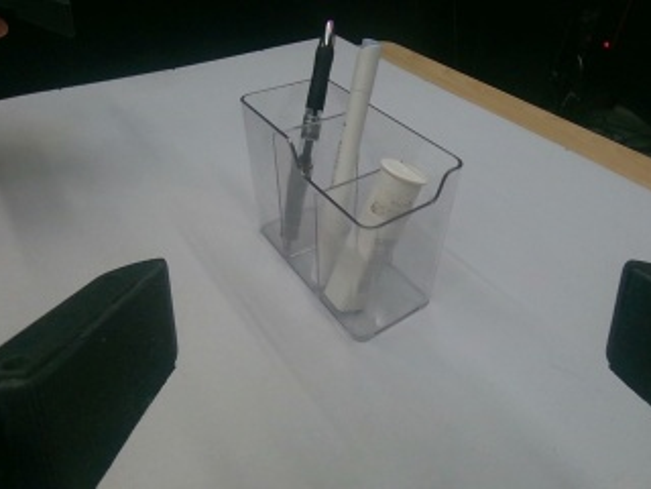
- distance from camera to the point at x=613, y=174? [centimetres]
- 38.5 cm
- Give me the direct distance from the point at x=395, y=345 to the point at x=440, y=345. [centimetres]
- 2.6 cm
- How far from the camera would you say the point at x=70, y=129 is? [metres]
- 0.439 m
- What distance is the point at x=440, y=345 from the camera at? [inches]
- 10.0 in
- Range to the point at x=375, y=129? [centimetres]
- 25.9 cm
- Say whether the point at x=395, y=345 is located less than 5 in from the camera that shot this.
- no
